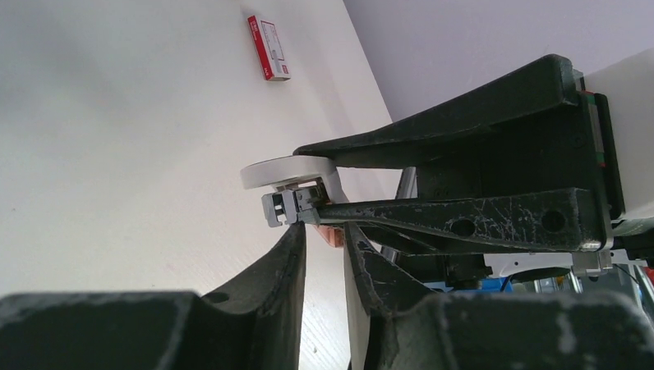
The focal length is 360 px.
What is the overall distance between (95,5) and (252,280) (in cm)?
25.3

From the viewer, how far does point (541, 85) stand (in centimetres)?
13.5

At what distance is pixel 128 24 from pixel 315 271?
0.951ft

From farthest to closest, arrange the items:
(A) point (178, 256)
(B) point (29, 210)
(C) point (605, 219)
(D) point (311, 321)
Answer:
(D) point (311, 321) → (A) point (178, 256) → (B) point (29, 210) → (C) point (605, 219)

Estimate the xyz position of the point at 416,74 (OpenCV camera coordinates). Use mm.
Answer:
(186, -229, 732)

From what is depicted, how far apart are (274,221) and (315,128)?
1.088 feet

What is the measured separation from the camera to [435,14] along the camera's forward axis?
2.164 feet

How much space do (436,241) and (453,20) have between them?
616mm

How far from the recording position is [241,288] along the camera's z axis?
0.08 metres

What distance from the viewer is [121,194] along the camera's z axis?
228 mm

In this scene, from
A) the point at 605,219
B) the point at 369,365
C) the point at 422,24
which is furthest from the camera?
the point at 422,24

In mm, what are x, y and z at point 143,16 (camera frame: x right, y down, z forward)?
(-140, -128, 270)

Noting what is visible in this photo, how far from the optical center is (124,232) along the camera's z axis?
225 mm

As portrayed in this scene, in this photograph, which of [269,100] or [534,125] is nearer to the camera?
[534,125]

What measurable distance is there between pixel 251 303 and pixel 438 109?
0.13m

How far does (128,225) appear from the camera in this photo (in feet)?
0.75

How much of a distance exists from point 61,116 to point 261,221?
0.582 ft

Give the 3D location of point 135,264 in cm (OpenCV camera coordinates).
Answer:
(-12.3, 5.1, 22.7)

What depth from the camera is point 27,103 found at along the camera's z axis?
0.19 metres

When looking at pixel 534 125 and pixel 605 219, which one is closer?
pixel 605 219

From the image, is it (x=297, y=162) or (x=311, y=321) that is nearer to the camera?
(x=297, y=162)

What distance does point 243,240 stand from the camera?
1.026 ft

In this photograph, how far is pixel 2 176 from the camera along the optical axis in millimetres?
178
